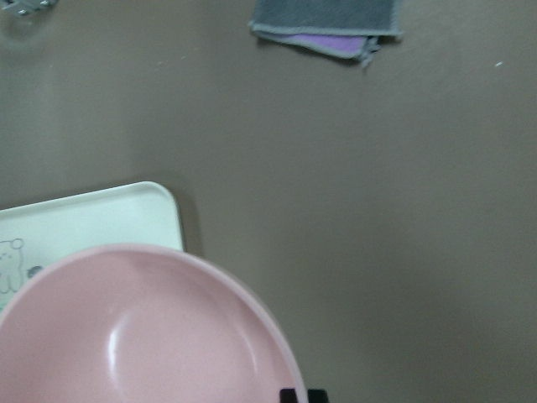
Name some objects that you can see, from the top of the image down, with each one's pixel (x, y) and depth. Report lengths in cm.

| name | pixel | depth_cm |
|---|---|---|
| gray cloth | [372, 18] | 33.6 |
| white tray | [33, 237] | 45.6 |

